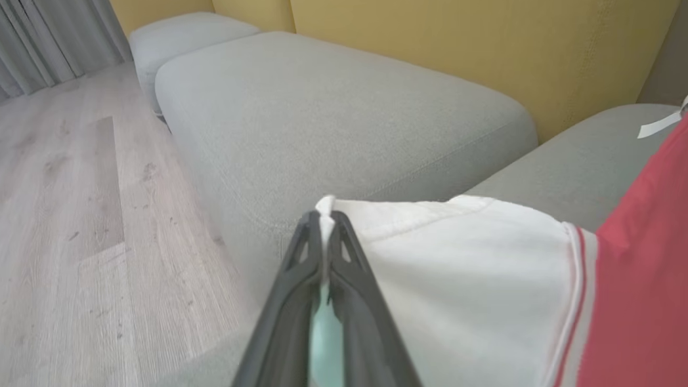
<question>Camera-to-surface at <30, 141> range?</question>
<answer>5.2 feet.</answer>
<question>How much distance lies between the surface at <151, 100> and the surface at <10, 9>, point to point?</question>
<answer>6.8 feet.</answer>
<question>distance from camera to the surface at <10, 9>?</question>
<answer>6.9 feet.</answer>
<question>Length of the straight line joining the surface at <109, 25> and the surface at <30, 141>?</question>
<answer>4.9 feet.</answer>
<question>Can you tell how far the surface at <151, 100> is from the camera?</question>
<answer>4.3 feet.</answer>
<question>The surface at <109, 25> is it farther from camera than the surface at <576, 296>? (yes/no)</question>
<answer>Yes.</answer>
